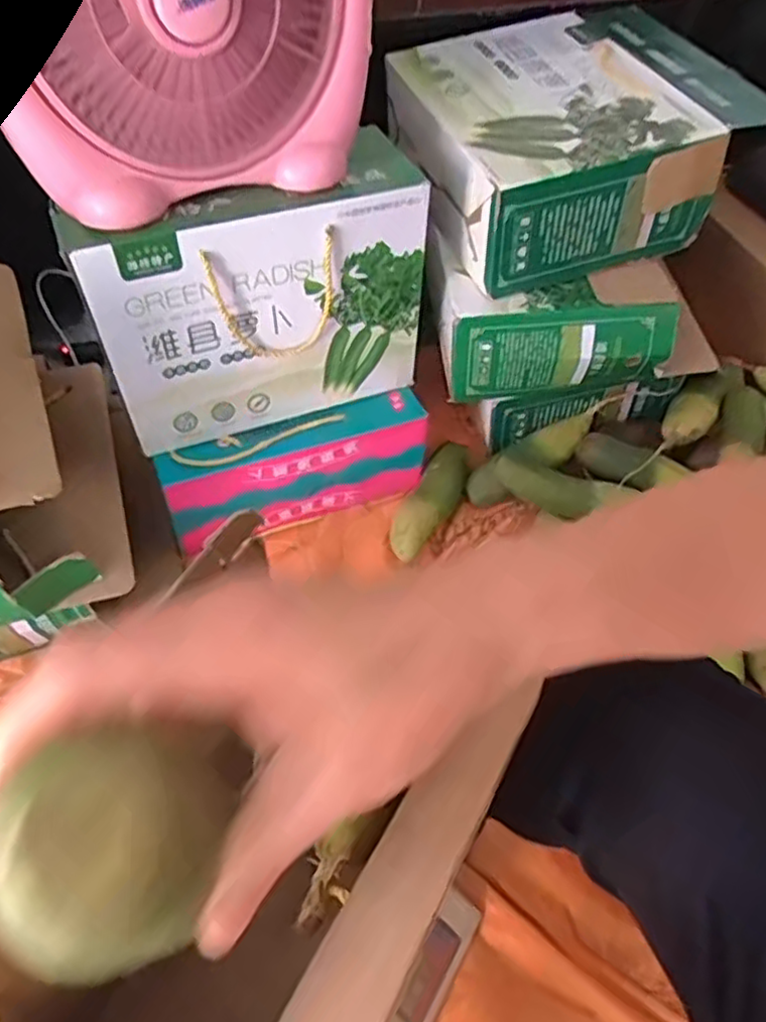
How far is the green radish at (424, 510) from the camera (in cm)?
89.5
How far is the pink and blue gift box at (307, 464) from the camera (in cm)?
86.2
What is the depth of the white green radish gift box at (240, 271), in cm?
74.9
